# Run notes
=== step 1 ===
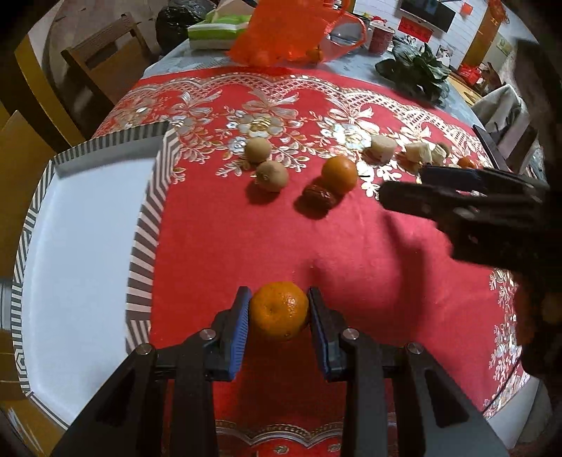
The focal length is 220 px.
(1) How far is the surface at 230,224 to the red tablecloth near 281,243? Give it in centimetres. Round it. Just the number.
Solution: 4
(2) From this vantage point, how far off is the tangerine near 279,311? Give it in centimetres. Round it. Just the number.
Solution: 10
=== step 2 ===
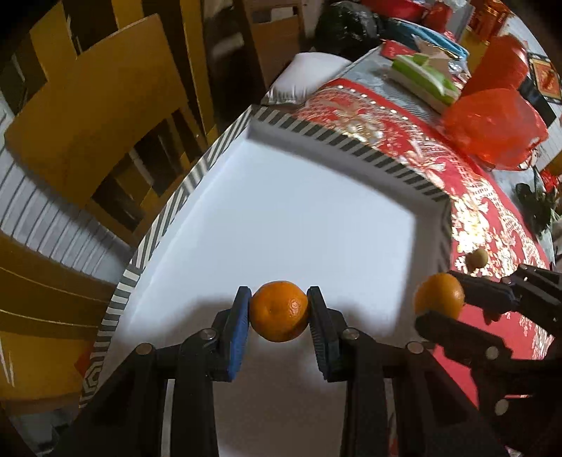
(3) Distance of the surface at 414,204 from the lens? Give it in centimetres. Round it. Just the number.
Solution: 19
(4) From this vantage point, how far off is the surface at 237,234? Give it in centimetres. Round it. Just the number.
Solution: 17
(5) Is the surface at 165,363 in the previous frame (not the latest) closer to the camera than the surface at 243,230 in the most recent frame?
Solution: Yes
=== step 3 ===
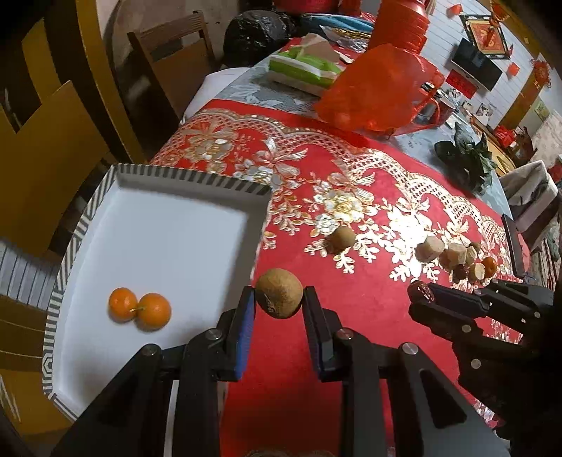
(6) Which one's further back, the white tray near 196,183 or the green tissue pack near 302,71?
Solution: green tissue pack
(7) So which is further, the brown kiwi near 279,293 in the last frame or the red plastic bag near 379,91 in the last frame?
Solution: red plastic bag
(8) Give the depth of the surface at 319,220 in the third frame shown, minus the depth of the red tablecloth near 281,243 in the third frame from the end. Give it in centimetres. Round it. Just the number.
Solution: 8
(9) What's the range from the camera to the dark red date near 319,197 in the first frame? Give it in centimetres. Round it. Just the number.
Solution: 17
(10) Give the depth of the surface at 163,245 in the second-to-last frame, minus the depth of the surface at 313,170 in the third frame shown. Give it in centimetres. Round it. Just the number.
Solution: -13
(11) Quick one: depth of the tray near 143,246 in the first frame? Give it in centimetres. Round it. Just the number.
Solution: 14
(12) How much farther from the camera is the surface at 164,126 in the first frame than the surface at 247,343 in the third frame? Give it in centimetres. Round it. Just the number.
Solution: 9
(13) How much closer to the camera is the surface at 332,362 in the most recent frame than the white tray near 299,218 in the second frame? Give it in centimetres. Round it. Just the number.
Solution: 11
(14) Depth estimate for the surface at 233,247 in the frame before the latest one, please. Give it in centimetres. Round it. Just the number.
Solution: 17
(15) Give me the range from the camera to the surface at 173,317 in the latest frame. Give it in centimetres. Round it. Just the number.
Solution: 18
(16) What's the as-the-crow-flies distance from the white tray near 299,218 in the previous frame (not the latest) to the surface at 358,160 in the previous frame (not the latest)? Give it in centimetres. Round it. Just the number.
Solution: 8
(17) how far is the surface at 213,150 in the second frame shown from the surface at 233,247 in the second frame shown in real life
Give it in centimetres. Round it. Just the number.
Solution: 8
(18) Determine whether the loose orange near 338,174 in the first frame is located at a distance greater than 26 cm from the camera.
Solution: No
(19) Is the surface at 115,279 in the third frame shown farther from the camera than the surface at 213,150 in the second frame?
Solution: Yes
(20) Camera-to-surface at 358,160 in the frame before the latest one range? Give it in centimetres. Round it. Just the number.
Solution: 19
